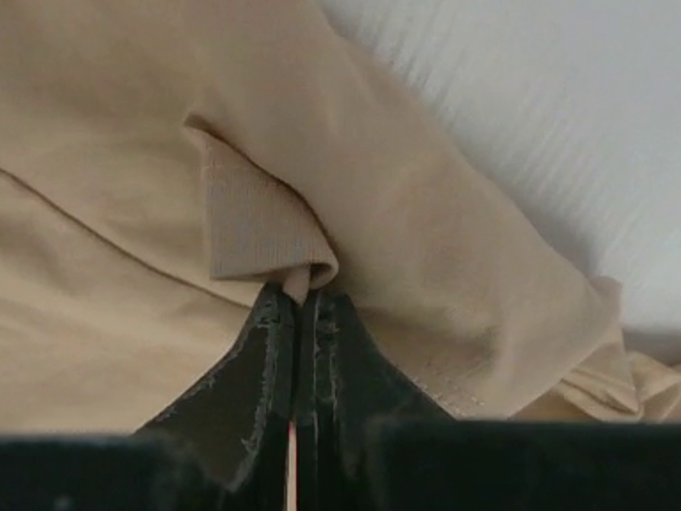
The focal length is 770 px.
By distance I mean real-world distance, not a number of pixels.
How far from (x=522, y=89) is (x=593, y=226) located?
53 millimetres

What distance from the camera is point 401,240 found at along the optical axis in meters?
0.164

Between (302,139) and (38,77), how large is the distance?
0.063 meters

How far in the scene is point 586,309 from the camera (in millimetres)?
219

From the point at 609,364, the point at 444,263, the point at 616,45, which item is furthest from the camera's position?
the point at 609,364

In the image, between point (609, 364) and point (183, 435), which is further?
point (609, 364)

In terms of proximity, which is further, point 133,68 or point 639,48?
point 639,48

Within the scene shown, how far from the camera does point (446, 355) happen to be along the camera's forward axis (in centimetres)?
18.3

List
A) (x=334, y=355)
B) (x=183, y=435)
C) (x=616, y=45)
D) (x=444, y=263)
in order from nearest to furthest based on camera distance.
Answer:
(x=183, y=435) < (x=334, y=355) < (x=444, y=263) < (x=616, y=45)

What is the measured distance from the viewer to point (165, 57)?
169mm

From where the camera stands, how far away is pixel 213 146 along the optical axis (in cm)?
15.3

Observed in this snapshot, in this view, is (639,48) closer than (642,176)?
Yes

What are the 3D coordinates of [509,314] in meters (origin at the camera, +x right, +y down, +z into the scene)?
(0.041, 0.014, 0.187)

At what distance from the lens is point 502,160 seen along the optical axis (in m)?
0.208

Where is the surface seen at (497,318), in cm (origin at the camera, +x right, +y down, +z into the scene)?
(3.7, 1.5, 18.4)

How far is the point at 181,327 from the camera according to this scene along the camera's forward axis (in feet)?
0.673

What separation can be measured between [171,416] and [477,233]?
0.355 feet

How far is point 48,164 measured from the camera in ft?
0.572

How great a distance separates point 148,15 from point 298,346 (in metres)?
0.091

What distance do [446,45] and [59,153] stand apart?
96 millimetres

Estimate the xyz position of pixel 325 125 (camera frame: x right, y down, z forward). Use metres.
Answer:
(-0.003, -0.026, 0.152)

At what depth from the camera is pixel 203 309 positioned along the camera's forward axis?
0.667ft

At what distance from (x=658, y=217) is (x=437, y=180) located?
9.8cm
